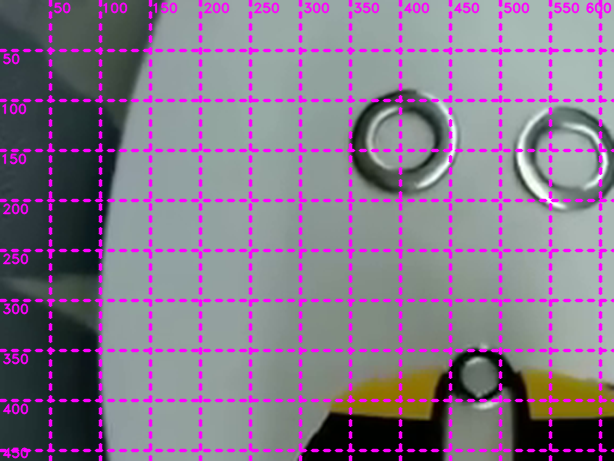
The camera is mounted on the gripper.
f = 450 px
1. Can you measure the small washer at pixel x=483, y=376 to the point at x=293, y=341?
59 millimetres
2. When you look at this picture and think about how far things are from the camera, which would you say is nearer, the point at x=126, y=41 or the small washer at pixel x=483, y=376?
The small washer at pixel x=483, y=376
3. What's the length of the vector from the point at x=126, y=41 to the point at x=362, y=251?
167 millimetres
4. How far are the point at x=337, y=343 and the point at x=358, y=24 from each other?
115 millimetres
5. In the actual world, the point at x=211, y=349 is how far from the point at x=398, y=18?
138 millimetres
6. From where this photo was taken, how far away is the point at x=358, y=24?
160 millimetres
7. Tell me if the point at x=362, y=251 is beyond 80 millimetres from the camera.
Yes
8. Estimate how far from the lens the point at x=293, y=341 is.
143 millimetres
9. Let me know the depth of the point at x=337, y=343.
138 millimetres
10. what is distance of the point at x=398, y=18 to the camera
155 millimetres
